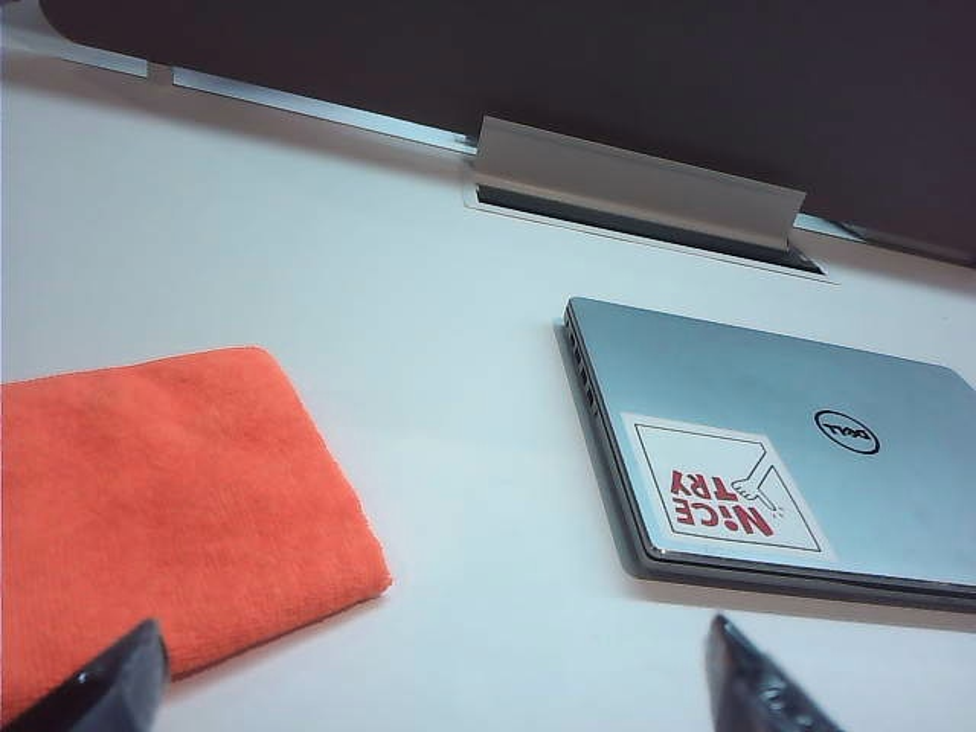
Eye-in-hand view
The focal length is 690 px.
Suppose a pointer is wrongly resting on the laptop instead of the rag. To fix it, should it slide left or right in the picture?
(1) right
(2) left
(2)
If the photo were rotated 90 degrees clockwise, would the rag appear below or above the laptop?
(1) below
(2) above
(2)
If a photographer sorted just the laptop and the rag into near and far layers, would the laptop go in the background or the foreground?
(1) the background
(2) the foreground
(1)
